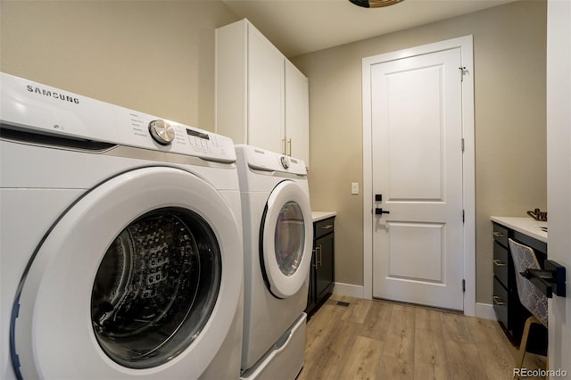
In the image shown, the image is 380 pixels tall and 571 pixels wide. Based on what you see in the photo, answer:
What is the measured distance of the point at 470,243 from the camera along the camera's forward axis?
6.72 feet

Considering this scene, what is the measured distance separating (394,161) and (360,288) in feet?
4.13

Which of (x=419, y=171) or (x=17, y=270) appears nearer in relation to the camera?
(x=17, y=270)

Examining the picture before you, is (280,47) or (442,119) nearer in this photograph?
(442,119)

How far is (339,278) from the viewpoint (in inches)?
99.3

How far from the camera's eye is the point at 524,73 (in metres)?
1.93

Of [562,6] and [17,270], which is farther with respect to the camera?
[562,6]

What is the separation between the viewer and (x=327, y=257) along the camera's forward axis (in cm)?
236

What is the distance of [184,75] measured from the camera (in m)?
1.65

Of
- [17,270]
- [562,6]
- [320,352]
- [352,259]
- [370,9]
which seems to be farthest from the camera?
[352,259]

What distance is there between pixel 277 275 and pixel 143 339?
1.65 feet

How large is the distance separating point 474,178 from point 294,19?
79.3 inches

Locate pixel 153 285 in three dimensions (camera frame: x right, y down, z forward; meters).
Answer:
(-0.38, 0.27, 0.72)

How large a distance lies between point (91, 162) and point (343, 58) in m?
2.62

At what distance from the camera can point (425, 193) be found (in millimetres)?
2201

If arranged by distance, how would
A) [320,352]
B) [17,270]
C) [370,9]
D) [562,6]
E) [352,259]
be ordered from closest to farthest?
[17,270] < [562,6] < [320,352] < [370,9] < [352,259]

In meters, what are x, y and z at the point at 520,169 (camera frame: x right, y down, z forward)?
(1.82, -0.16, 1.93)

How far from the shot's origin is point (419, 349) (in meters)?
1.60

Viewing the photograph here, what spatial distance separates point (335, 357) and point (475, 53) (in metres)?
2.54

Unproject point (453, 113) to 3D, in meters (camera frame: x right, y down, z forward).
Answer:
(1.42, -0.65, 2.11)

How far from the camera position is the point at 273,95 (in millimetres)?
2059

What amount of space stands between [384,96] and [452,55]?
0.60 meters

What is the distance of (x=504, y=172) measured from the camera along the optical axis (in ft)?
6.48
